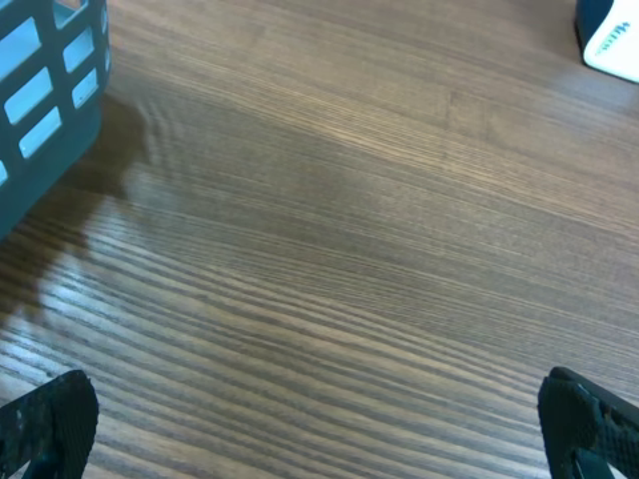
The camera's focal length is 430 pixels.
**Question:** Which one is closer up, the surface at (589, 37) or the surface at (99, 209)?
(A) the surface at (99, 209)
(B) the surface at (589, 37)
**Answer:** (A)

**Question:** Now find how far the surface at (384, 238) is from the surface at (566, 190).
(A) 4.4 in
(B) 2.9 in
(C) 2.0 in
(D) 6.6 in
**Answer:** (D)

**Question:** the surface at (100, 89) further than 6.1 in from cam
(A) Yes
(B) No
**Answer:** (A)

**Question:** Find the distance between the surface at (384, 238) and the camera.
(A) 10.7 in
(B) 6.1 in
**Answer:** (A)

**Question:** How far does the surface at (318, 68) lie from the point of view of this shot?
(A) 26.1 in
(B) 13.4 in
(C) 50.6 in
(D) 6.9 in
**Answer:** (B)

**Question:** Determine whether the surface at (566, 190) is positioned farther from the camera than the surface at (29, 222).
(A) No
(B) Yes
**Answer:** (B)

